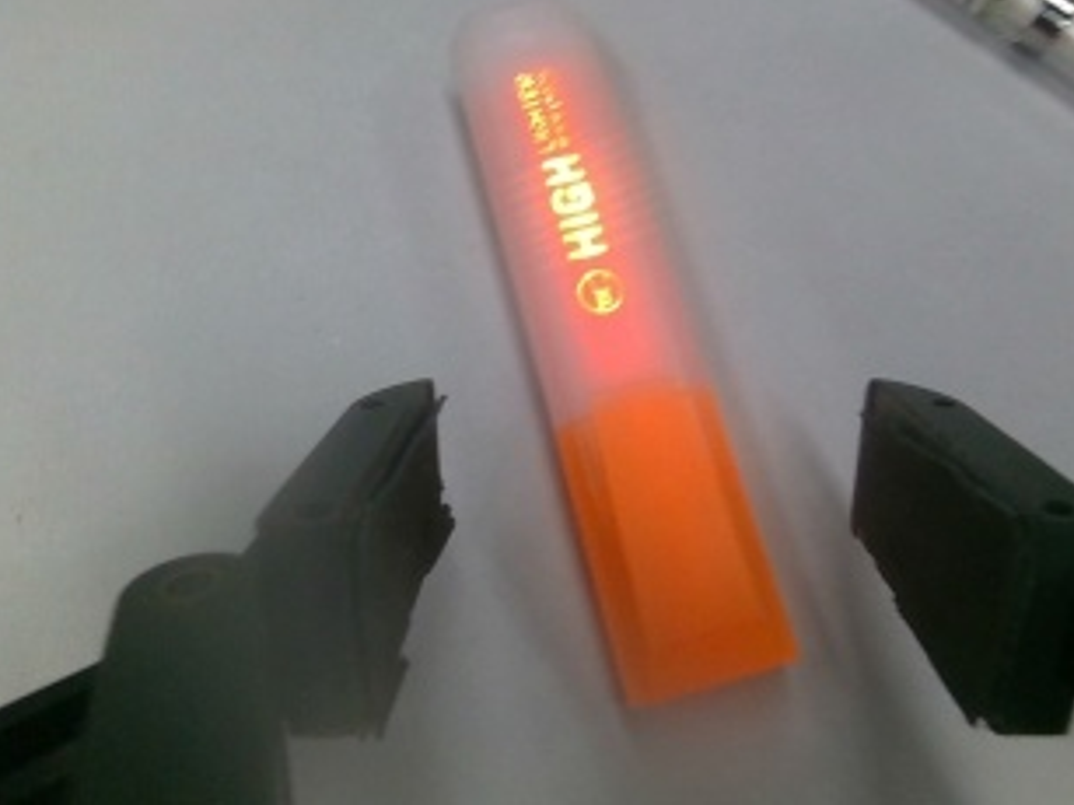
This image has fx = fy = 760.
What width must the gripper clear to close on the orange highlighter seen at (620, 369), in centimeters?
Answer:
It's about 2.5 cm across.
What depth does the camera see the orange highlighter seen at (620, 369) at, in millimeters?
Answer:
The camera is 111 mm from the orange highlighter seen at (620, 369).
